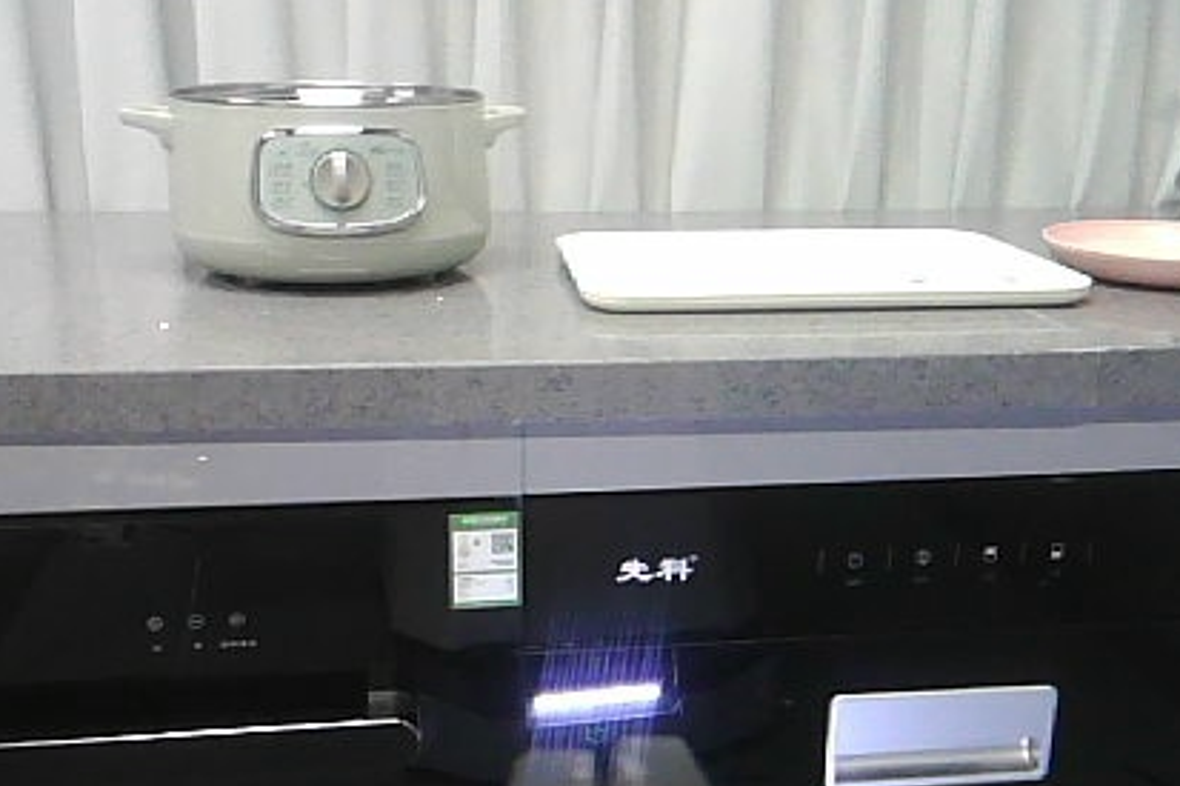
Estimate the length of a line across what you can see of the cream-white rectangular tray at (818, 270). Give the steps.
Actual size ≈ 38.2 cm
Edge pixels: (570, 270), (1070, 270)
Apparent size = 1070 − 570 = 500 px
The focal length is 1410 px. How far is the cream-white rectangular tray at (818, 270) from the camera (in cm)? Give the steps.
Distance from the camera = focal length × actual size ÷ apparent size = 1410 × 38.2 ÷ 500 = 107.7 cm
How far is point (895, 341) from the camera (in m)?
0.912
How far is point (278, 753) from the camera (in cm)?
90.2
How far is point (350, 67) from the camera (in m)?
1.382
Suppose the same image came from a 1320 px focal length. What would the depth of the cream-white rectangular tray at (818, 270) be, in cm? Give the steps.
Distance from the camera = focal length × actual size ÷ apparent size = 1320 × 38.2 ÷ 500 = 100.8 cm
